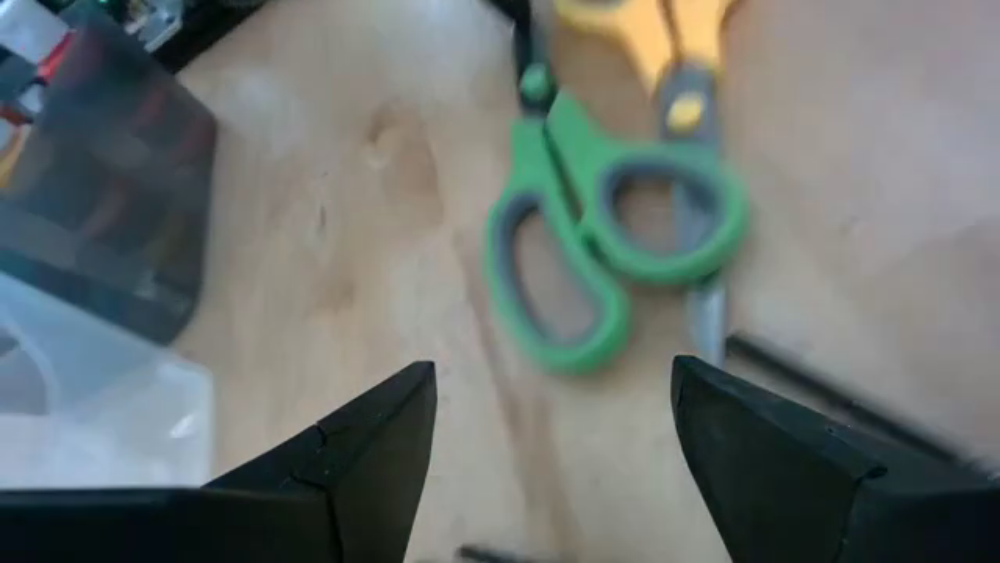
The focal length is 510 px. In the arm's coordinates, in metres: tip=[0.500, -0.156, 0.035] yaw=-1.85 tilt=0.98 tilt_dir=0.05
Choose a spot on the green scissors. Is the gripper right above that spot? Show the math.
Green scissors: at (564, 149)
Going straight down, the gripper lands at: (600, 421)
Offset right in the picture: about 0.000 m
Offset up in the picture: about 0.094 m
Picture right, in the arm's axes = (cos(yaw), sin(yaw)) = (cos(-1.85), sin(-1.85)) = (-0.276, -0.961)
Picture up, in the arm's axes = (-sin(yaw), cos(yaw)) = (0.961, -0.276)
Move = offset right * picture right + offset up * picture up = 0.000 * (-0.276, -0.961) + 0.094 * (0.961, -0.276) = (0.090, -0.026) m
Goal = tip + move = (0.500, -0.156) + (0.090, -0.026) = (0.590, -0.182) m
Length of the move = sqrt(0.090^2 + (-0.026)^2) = 0.094 m
Lined up (within 0.02 m)? 0.094 >= 0.02, so no
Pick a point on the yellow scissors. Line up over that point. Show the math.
Yellow scissors: at (675, 53)
Going straight down, the gripper lands at: (600, 421)
Offset right in the picture: about 0.043 m
Offset up in the picture: about 0.121 m
Picture right, in the arm's axes = (cos(yaw), sin(yaw)) = (cos(-1.85), sin(-1.85)) = (-0.276, -0.961)
Picture up, in the arm's axes = (-sin(yaw), cos(yaw)) = (0.961, -0.276)
Move = offset right * picture right + offset up * picture up = 0.043 * (-0.276, -0.961) + 0.121 * (0.961, -0.276) = (0.104, -0.075) m
Goal = tip + move = (0.500, -0.156) + (0.104, -0.075) = (0.604, -0.231) m
Length of the move = sqrt(0.104^2 + (-0.075)^2) = 0.128 m
Lined up before the move (within 0.02 m)? 0.128 >= 0.02, so no
